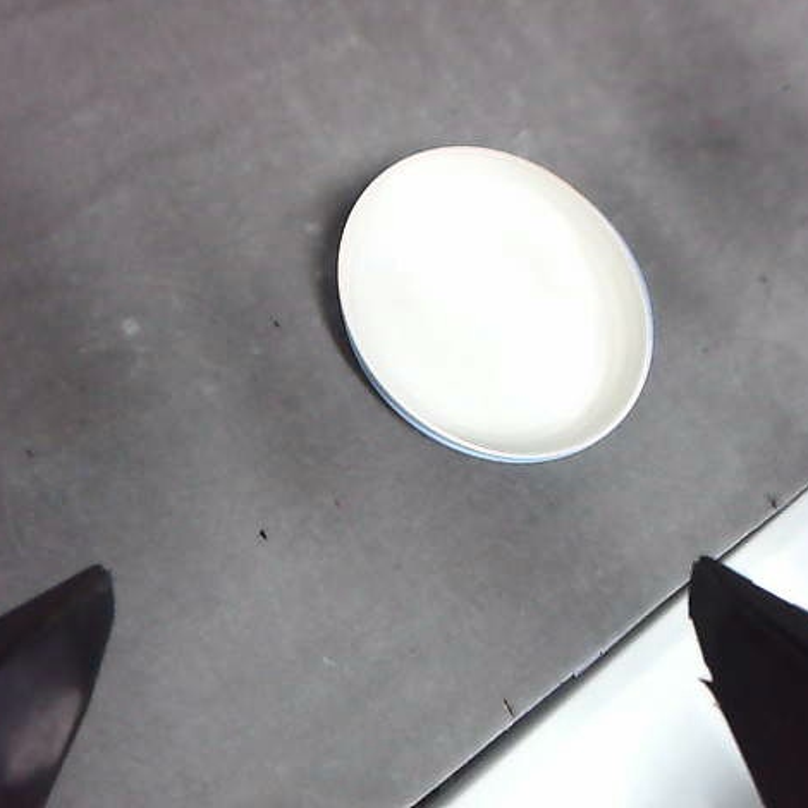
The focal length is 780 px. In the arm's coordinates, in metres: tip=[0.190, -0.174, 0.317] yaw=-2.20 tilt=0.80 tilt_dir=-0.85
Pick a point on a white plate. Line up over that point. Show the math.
White plate: pixel (497, 310)
Where the gripper would land: (277, 694)
Offset right in the image ≈ 0.120 m
Offset up in the image ≈ 0.222 m
Image right, in the arm's axes = (cos(yaw), sin(yaw)) = (cos(-2.20), sin(-2.20)) = (-0.589, -0.808)
Image up, in the arm's axes = (-sin(yaw), cos(yaw)) = (0.808, -0.589)
Move = offset right · image right + offset up · image up = 0.120 · (-0.589, -0.808) + 0.222 · (0.808, -0.589) = (0.109, -0.228) m
New position = tip + move = (0.190, -0.174) + (0.109, -0.228) = (0.299, -0.402) m
Length of the move = √(0.109² + (-0.228)²) = 0.253 m
Lined up to begin with (within 0.02 m)? 0.253 ≥ 0.02, so no
